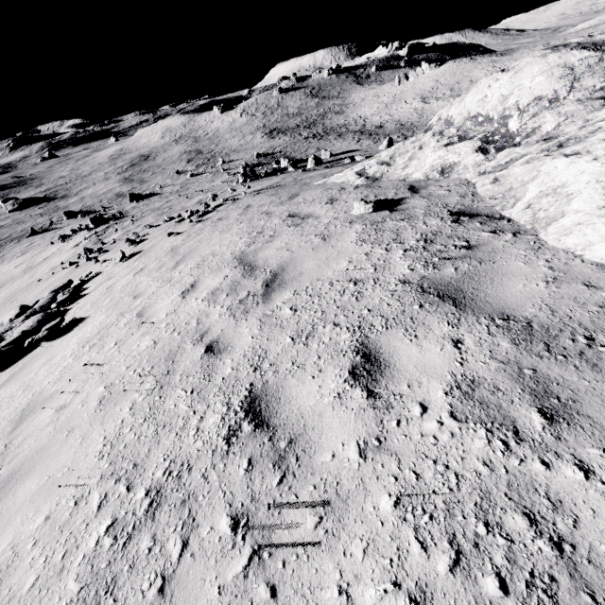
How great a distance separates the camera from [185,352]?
12.9 ft

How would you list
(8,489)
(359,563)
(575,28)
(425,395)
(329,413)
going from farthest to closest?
(575,28)
(8,489)
(329,413)
(425,395)
(359,563)

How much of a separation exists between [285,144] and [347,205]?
5900cm

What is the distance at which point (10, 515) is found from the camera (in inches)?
108

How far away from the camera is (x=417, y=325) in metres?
2.85

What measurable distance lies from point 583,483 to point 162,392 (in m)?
3.54

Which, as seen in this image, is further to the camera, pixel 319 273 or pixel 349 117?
pixel 349 117

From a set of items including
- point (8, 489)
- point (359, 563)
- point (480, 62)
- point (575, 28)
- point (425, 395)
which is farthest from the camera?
point (575, 28)

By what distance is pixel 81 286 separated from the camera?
37.6 feet

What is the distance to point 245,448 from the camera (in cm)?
241

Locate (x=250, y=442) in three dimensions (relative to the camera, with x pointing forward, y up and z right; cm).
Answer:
(244, -113, -42)

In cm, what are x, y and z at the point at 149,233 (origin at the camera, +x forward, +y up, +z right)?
(1571, 361, -793)

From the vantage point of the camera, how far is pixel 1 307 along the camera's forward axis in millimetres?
16953

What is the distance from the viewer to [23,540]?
2453 millimetres

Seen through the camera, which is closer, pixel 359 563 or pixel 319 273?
pixel 359 563

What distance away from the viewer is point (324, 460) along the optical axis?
2.10m

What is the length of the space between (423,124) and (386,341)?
179 feet

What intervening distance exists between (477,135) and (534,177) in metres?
3.23

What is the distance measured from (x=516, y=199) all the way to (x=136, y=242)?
46.6 feet

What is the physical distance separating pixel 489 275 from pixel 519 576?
2460mm

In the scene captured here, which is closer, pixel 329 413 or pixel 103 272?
pixel 329 413

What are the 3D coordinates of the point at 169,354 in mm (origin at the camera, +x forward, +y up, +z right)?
(4035, -687, -1772)

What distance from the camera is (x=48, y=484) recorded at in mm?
2861
